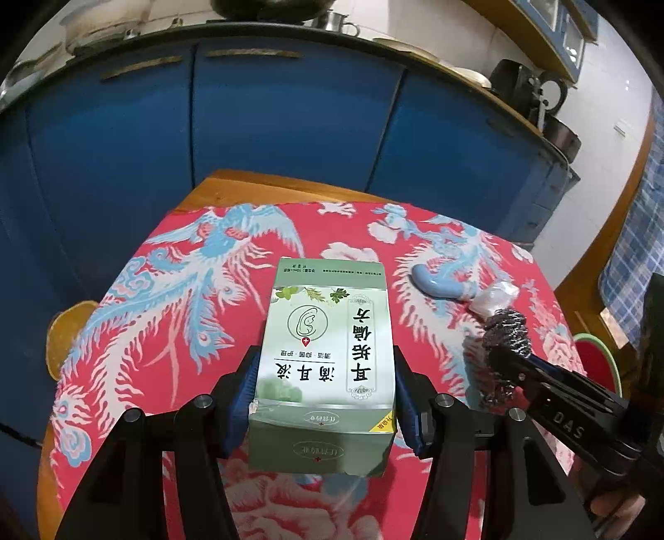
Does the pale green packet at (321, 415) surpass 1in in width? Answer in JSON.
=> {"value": true}
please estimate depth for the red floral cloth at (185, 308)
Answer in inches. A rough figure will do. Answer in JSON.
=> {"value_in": 7}
